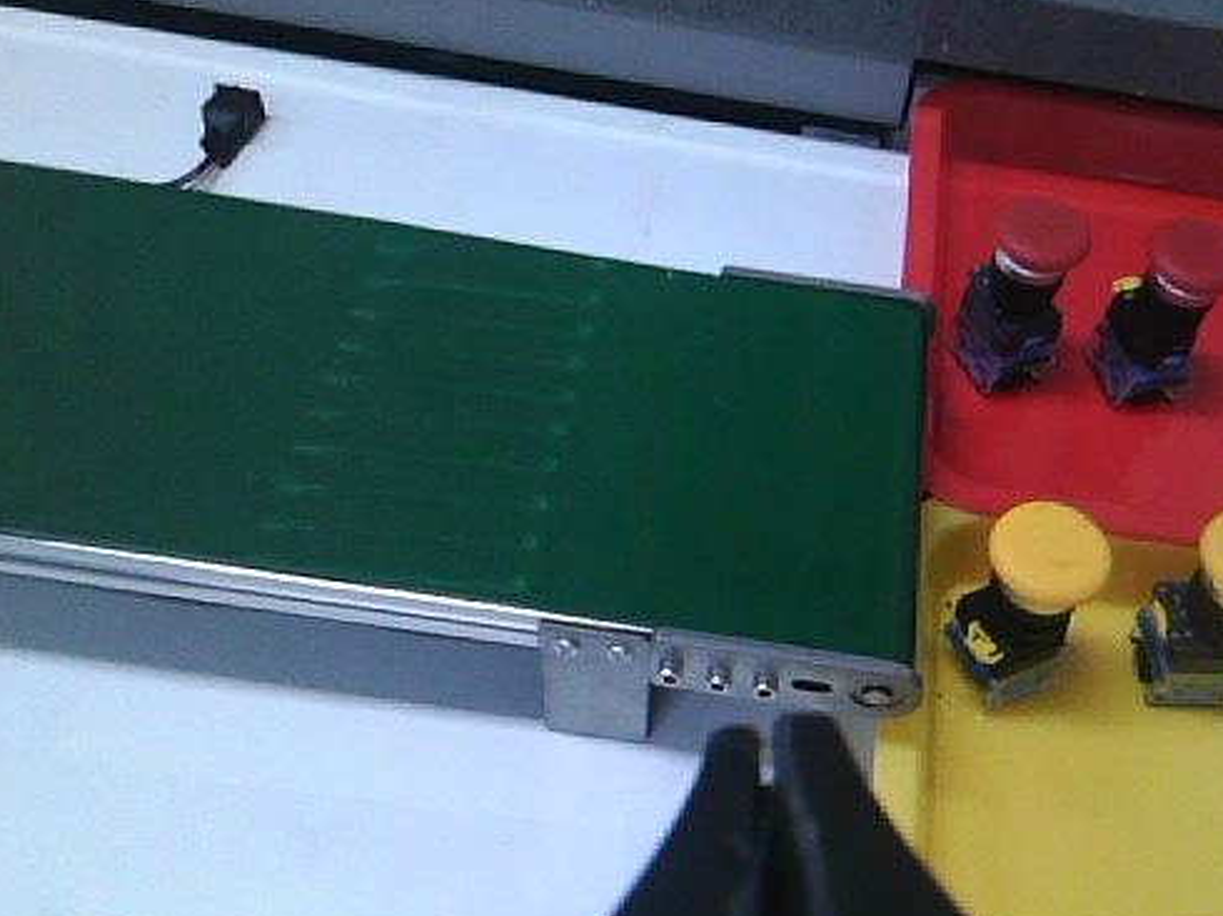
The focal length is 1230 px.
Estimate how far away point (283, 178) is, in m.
0.551
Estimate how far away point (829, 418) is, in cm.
41.3
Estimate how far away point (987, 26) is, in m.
0.542
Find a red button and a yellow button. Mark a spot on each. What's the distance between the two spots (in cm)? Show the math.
Red button: at (1042, 235), depth ≈ 46.5 cm
Yellow button: at (1049, 547), depth ≈ 38.1 cm
Offset across the image ≈ 11.5 cm
Depth offset = 46.5 − 38.1 = 8.4 cm
Straight-line distance = √(offset across the image² + depth offset²) = √(11.5² + 8.4²) = 14.2 cm
